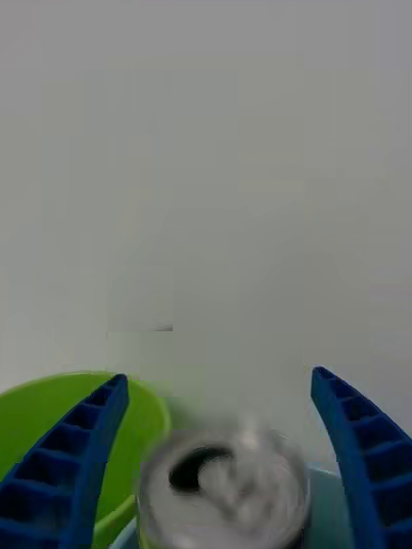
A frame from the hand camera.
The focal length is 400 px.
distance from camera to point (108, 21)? ~10.0 in
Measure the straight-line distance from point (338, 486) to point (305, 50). ~8.8 in
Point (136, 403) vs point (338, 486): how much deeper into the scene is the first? ~4.4 in
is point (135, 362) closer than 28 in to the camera yep
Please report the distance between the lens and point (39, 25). ~11.9 in
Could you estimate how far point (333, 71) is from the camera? ~6.9 in
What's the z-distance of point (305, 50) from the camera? ~7.1 in
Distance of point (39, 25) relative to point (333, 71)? ~9.5 in
